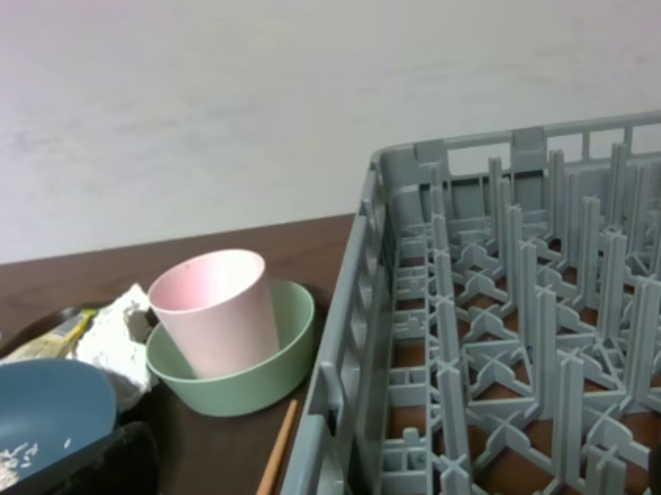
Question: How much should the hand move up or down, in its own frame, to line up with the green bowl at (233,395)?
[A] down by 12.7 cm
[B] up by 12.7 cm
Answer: [A] down by 12.7 cm

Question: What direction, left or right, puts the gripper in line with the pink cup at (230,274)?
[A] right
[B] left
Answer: [B] left

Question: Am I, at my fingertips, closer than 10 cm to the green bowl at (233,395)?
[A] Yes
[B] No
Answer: [B] No

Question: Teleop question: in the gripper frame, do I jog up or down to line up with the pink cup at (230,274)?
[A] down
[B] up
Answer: [A] down

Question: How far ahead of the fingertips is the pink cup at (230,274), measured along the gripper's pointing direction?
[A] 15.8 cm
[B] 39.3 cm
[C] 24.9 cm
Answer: [C] 24.9 cm

